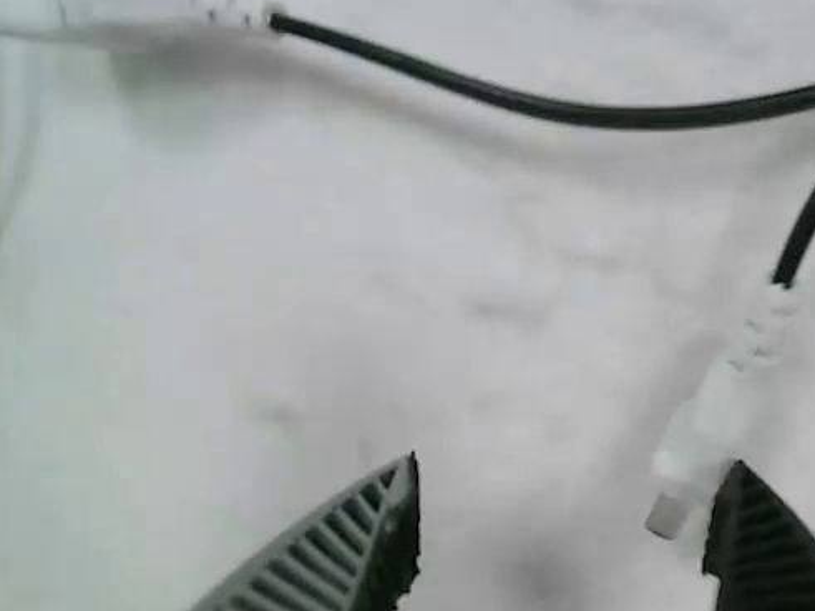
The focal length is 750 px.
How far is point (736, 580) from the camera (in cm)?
9.9
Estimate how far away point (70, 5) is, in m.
0.142
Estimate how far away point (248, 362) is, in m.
0.186
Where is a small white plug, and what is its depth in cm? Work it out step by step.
Position in the image: (706, 435)
Endpoints: (657, 535), (779, 286)
Span in pixels = √((779 - 657)² + (535 - 286)²) = 277 px
True span ≈ 5.5 cm
Distance = focal length × true span / span in pixels = 750 × 5.5 / 277 = 14.9 cm
